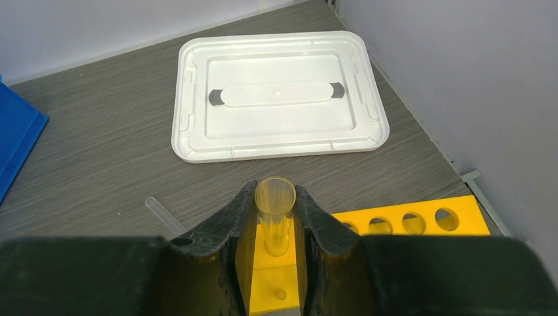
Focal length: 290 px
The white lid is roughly 298 mm across.
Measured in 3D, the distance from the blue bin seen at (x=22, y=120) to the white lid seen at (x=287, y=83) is 358 mm.
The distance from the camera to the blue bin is 363 mm.
